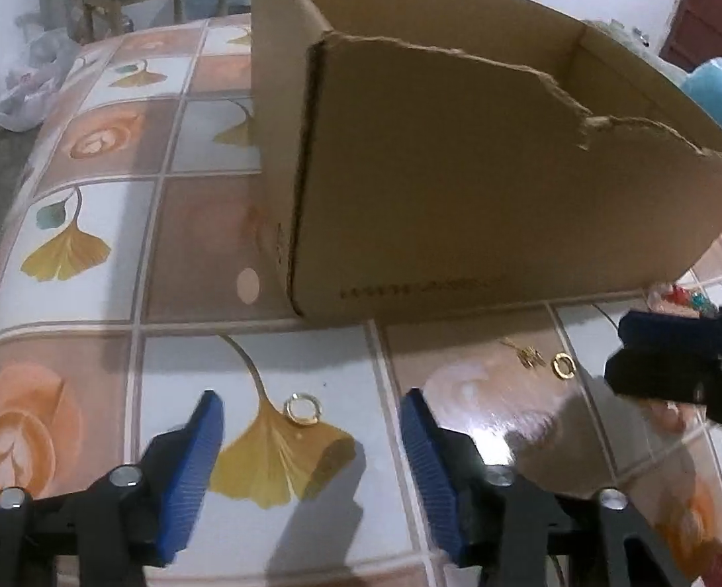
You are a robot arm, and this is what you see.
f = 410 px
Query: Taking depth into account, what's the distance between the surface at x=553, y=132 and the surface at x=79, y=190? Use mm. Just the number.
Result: 224
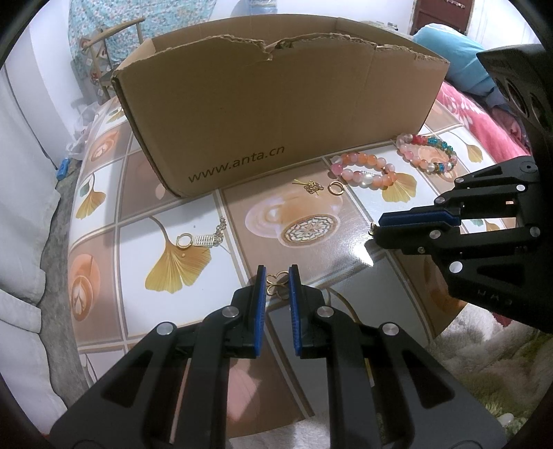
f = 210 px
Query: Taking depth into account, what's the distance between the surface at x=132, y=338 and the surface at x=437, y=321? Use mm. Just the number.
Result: 210
